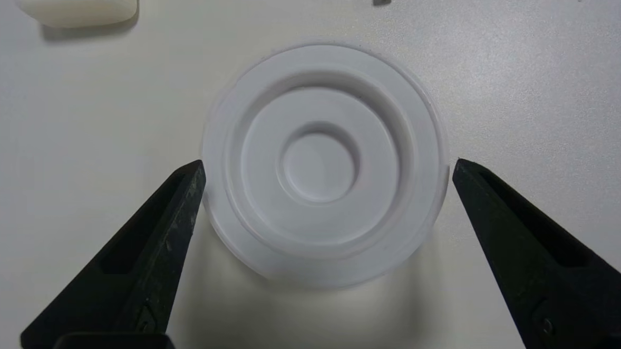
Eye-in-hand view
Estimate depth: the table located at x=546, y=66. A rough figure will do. Somewhere near 16 centimeters.
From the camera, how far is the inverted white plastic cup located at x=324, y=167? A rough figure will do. 16 centimeters.
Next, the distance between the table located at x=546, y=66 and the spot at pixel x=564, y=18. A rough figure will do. It comes to 2 centimeters.
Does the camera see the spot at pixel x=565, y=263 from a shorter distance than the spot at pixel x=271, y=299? Yes.
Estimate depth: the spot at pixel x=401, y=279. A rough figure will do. The depth is 17 centimeters.
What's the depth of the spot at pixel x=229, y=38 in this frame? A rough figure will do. Roughly 18 centimeters from the viewpoint.
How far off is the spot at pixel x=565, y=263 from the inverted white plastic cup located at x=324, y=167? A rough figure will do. 10 centimeters or so.
